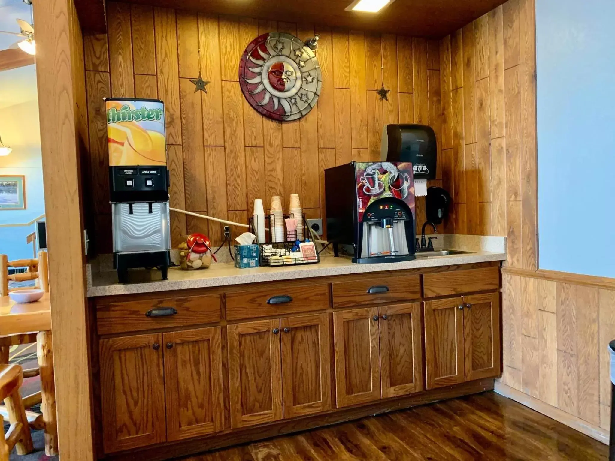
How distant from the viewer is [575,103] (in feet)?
6.97

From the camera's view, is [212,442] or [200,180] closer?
[212,442]

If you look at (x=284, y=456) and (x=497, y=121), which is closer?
(x=284, y=456)

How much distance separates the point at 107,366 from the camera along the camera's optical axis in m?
1.88

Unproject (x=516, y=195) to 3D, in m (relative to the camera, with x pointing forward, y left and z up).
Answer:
(2.49, -1.24, 0.21)

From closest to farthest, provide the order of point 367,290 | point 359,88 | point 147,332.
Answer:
point 147,332 → point 367,290 → point 359,88

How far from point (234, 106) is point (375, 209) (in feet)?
3.54

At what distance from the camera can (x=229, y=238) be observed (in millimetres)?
2578

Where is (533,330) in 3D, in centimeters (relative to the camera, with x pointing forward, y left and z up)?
(240, -130, -58)

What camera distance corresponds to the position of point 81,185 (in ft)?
5.91

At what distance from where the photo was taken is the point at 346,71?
9.32 feet

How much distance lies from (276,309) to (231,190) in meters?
0.85

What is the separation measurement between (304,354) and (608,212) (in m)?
1.64

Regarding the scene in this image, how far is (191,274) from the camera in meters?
2.14

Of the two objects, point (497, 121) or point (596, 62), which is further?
point (497, 121)

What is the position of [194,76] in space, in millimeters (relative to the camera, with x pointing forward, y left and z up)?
(2500, 673, 917)

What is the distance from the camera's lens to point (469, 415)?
2.37 metres

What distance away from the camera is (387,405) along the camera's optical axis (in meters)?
2.44

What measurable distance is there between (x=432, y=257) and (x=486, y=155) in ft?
2.63

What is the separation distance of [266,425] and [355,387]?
0.51 meters

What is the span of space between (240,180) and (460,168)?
152 centimetres

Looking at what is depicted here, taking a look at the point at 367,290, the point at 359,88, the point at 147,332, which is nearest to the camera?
the point at 147,332

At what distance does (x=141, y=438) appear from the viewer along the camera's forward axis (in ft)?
6.33
